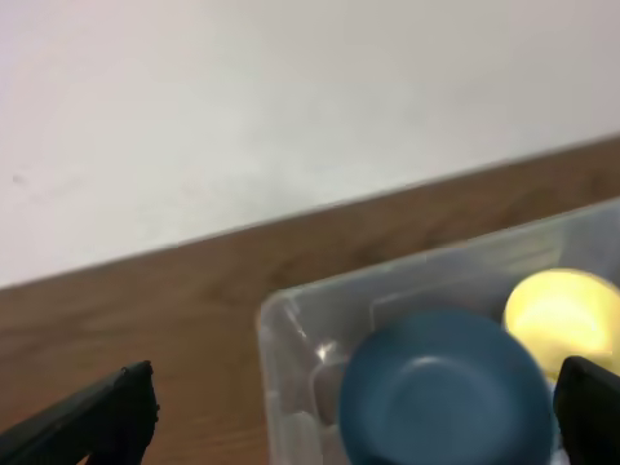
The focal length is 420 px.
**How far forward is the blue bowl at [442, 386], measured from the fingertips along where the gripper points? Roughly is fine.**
Approximately 21 centimeters.

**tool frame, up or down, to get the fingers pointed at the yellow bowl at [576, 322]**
Down.

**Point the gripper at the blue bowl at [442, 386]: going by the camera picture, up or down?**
Down.

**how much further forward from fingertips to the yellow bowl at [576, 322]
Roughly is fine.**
Approximately 25 centimeters.

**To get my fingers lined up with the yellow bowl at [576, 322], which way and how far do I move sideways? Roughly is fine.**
22 centimeters to the right.

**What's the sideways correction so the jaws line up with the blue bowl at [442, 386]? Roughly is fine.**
9 centimeters to the right.

